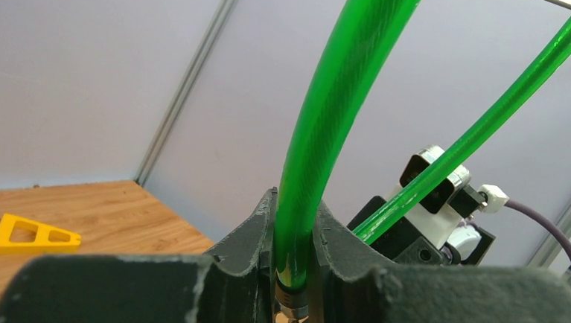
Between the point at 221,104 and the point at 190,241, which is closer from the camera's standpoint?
the point at 190,241

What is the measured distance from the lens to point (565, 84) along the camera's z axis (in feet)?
2.194

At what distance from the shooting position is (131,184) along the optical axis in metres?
0.966

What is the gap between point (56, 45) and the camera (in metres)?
0.635

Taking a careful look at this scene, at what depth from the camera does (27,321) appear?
0.103ft

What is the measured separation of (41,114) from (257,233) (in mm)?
776

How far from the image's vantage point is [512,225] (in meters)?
0.700

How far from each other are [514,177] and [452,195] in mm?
609

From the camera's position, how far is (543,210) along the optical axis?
2.241 feet

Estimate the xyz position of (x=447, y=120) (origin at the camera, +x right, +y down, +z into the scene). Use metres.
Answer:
(0.388, -0.099, 0.753)

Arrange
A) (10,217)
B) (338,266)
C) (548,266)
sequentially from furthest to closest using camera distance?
(548,266)
(10,217)
(338,266)

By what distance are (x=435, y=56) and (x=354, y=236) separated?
79.8 cm

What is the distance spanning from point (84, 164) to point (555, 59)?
3.089 feet

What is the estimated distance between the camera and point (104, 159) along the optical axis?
88.4 cm

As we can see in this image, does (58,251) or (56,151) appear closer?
(58,251)

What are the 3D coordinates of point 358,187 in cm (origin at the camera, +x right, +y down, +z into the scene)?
(18.9, 6.6, 82.7)

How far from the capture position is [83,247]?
0.636m

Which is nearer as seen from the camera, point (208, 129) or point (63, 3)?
point (63, 3)

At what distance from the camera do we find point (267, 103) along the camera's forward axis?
35.94 inches

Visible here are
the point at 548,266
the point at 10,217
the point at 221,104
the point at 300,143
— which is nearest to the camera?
the point at 300,143

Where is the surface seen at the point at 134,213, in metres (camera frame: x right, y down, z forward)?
(-0.384, 0.134, 0.831)

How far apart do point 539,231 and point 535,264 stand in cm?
7.3

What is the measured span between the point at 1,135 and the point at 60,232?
22.2cm
